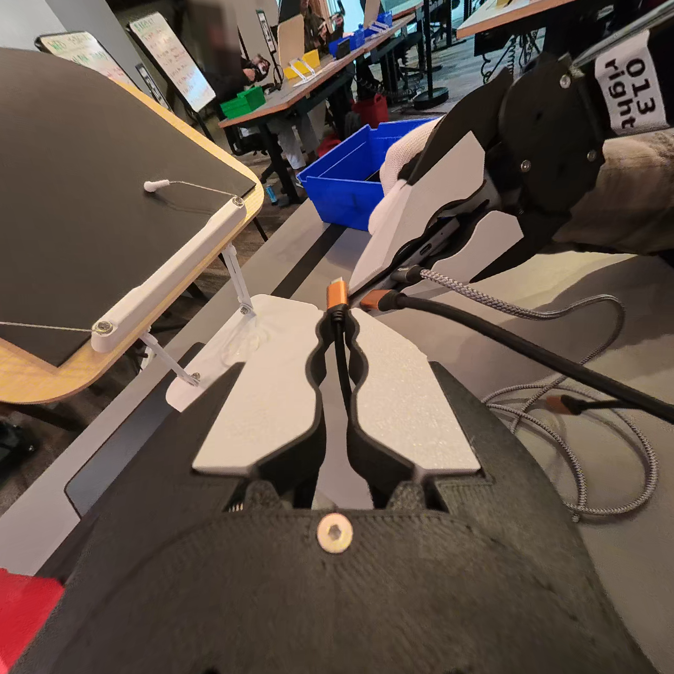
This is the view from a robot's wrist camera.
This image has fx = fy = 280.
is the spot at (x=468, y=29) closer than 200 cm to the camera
Yes.
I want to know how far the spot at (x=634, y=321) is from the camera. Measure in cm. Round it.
About 28 cm.
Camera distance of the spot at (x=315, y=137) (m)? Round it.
I'd estimate 2.72 m.
